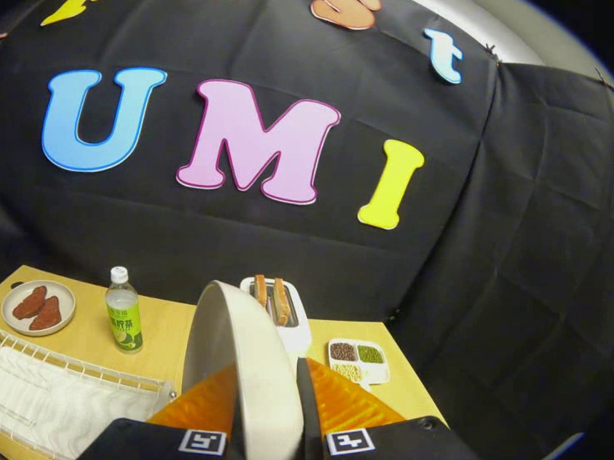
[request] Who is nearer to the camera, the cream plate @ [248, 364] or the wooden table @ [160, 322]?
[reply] The cream plate
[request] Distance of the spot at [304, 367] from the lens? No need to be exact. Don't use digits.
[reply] Twelve centimetres
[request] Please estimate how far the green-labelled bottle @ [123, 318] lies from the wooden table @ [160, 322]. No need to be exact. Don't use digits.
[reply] Seventeen centimetres
